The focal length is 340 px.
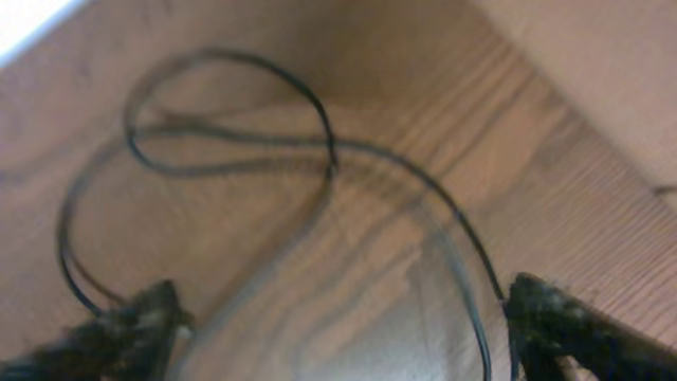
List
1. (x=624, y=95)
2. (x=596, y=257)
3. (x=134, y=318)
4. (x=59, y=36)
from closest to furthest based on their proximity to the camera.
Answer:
(x=134, y=318) → (x=624, y=95) → (x=596, y=257) → (x=59, y=36)

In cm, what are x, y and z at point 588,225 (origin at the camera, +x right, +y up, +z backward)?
(18.4, -2.7, -24.7)

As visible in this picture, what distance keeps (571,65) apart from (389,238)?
174mm

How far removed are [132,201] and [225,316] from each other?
117 millimetres

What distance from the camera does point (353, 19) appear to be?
0.901ft

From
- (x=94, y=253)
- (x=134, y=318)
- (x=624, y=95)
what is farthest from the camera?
(x=94, y=253)

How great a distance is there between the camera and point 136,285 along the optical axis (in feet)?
0.863

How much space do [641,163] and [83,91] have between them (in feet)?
1.430

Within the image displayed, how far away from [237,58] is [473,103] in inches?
7.47

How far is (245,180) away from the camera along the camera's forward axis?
10.48 inches

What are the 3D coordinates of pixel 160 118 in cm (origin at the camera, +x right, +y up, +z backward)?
(-14.2, 5.7, -27.6)

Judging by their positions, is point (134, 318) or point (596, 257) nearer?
point (134, 318)

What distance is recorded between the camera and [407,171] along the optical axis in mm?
259

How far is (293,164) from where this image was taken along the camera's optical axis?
265 millimetres

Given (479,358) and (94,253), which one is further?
(94,253)

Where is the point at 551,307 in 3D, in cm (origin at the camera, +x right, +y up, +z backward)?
(4.9, -2.7, -7.7)

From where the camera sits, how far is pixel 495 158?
25.6cm

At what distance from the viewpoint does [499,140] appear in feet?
0.844

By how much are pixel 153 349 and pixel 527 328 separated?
95 millimetres

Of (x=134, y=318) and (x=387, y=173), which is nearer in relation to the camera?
(x=134, y=318)

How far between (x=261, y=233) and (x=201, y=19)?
18.4 cm

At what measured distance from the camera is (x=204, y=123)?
0.273 meters

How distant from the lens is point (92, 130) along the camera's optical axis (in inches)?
10.96
